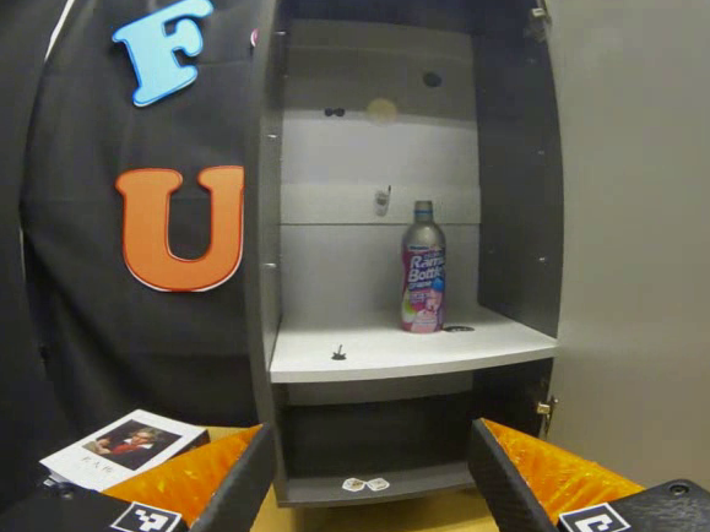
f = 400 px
Checking: how far is pixel x=350, y=156 from my camera right now?
A. 122.6 centimetres
B. 63.2 centimetres
=> B
Distance from camera to pixel x=393, y=98: does it exceed 30 centimetres?
A. No
B. Yes
=> B
If I'm looking through this camera, how far away is pixel x=341, y=247?
A. 64.1 centimetres
B. 30.5 centimetres
C. 14.5 centimetres
=> A
Range to pixel x=205, y=142?
A. 36.6 centimetres
B. 169.9 centimetres
C. 78.8 centimetres
=> C
For this image, determine the depth of pixel x=572, y=446.
A. 19.7 centimetres
B. 69.8 centimetres
C. 10.5 centimetres
D. 37.1 centimetres
=> D
Work out which of pixel x=188, y=396 and pixel x=288, y=1 is closer to the camera.
A. pixel x=288, y=1
B. pixel x=188, y=396
=> A
Taking depth into account, what's the distance between pixel x=572, y=446 and pixel x=350, y=156?
A. 9.2 centimetres
B. 58.9 centimetres
C. 17.1 centimetres
D. 31.7 centimetres
=> B
